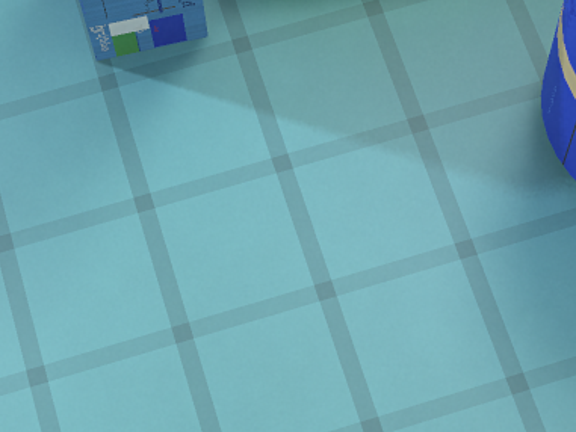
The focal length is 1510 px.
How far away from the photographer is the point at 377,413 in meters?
0.462

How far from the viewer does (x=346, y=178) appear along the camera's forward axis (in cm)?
49.4

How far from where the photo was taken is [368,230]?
1.597 feet

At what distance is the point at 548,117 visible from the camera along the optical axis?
48.7 centimetres

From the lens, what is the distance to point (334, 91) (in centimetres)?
50.8
